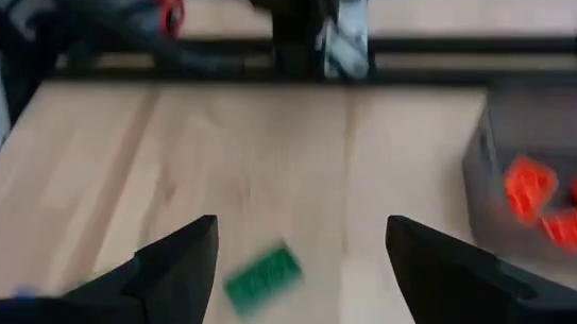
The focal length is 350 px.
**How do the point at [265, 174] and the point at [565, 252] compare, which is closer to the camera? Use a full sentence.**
Comparing how far the point at [265, 174] and the point at [565, 252] are from the camera, the nearer is the point at [565, 252].

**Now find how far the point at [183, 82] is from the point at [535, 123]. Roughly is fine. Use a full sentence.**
The distance of the point at [535, 123] from the point at [183, 82] is about 40 centimetres.

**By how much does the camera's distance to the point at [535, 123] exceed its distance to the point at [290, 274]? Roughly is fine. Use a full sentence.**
Seen from the camera, the point at [535, 123] lies further off than the point at [290, 274] by about 7 centimetres.

